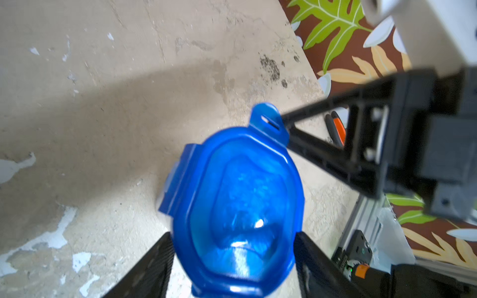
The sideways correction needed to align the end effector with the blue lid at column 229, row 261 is 0.4 cm left.
